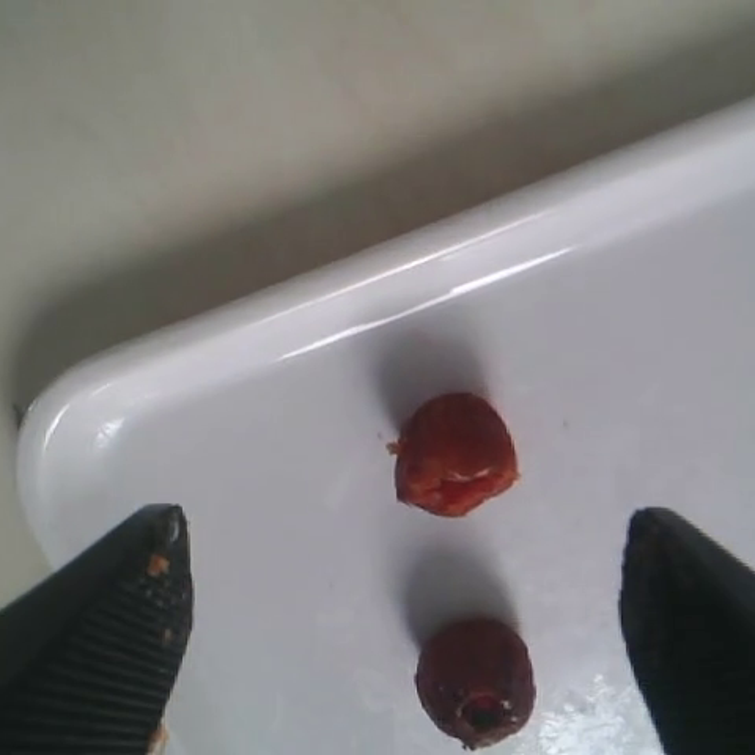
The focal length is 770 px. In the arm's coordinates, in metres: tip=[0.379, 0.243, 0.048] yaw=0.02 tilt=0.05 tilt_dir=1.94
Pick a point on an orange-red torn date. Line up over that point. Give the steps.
Orange-red torn date: pixel (453, 452)
Where the gripper would land: (404, 414)
Offset right in the picture ≈ 0.010 m
Offset up in the picture ≈ -0.003 m
Picture right, in the arm's axes = (cos(yaw), sin(yaw)) = (cos(0.02), sin(0.02)) = (1.000, 0.020)
Picture up, in the arm's axes = (-sin(yaw), cos(yaw)) = (-0.020, 1.000)
Move = offset right × picture right + offset up × picture up = 0.010 × (1.000, 0.020) + (-0.003) × (-0.020, 1.000) = (0.010, -0.003) m
Target = tip + move = (0.379, 0.243) + (0.010, -0.003) = (0.389, 0.240) m
Distance to move = √(0.010² + (-0.003)²) = 0.010 m
Lined up already (within 0.02 m)? 0.010 < 0.02, so yes
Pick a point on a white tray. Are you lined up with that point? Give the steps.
White tray: pixel (724, 254)
Where the gripper would land: (404, 414)
Offset right in the picture ≈ 0.069 m
Offset up in the picture ≈ 0.036 m
Picture right, in the arm's axes = (cos(yaw), sin(yaw)) = (cos(0.02), sin(0.02)) = (1.000, 0.020)
Picture up, in the arm's axes = (-sin(yaw), cos(yaw)) = (-0.020, 1.000)
Move = offset right × picture right + offset up × picture up = 0.069 × (1.000, 0.020) + 0.036 × (-0.020, 1.000) = (0.068, 0.037) m
Target = tip + move = (0.379, 0.243) + (0.068, 0.037) = (0.447, 0.280) m
Distance to move = √(0.068² + 0.037²) = 0.077 m
Lined up (within 0.02 m)? 0.077 ≥ 0.02, so no
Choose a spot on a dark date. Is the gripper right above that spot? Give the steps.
Dark date: pixel (475, 681)
Where the gripper would land: (404, 414)
Offset right in the picture ≈ 0.018 m
Offset up in the picture ≈ -0.060 m
Picture right, in the arm's axes = (cos(yaw), sin(yaw)) = (cos(0.02), sin(0.02)) = (1.000, 0.020)
Picture up, in the arm's axes = (-sin(yaw), cos(yaw)) = (-0.020, 1.000)
Move = offset right × picture right + offset up × picture up = 0.018 × (1.000, 0.020) + (-0.060) × (-0.020, 1.000) = (0.019, -0.060) m
Target = tip + move = (0.379, 0.243) + (0.019, -0.060) = (0.398, 0.183) m
Distance to move = √(0.019² + (-0.060)²) = 0.063 m
Lined up (within 0.02 m)? 0.063 ≥ 0.02, so no
